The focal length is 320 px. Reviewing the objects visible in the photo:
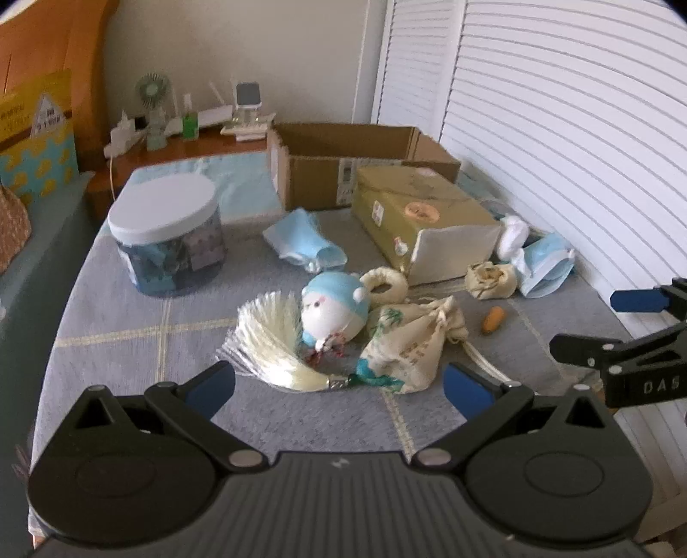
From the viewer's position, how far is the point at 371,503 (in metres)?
0.05

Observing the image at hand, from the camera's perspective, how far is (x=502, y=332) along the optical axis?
24.6 cm

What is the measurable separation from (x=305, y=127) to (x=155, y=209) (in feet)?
0.88

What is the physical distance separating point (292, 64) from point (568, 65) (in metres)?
0.82

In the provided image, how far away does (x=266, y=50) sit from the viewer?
764mm

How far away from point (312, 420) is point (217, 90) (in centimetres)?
99.0

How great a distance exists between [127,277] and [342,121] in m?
0.96

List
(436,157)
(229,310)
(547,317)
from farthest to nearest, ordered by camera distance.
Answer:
1. (436,157)
2. (547,317)
3. (229,310)

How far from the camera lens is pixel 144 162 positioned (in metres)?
0.60

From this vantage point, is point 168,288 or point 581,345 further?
point 168,288

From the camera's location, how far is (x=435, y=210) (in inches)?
10.29

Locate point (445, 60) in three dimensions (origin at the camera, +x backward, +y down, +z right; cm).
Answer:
(-50.2, -46.3, 21.2)

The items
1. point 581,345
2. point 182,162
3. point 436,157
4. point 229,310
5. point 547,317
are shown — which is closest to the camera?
point 581,345

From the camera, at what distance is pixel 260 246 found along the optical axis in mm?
303

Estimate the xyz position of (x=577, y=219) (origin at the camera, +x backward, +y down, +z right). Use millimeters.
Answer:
(-333, -92, 314)

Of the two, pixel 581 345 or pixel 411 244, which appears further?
pixel 411 244

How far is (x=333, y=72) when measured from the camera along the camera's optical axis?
87.0 cm

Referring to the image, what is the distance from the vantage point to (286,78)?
84.4cm

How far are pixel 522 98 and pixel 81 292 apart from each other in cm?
62.0

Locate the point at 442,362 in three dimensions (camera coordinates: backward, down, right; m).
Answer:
(-0.219, 0.053, 0.073)

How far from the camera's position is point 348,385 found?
0.20 metres

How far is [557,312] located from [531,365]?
0.285 ft

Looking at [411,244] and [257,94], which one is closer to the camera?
[411,244]
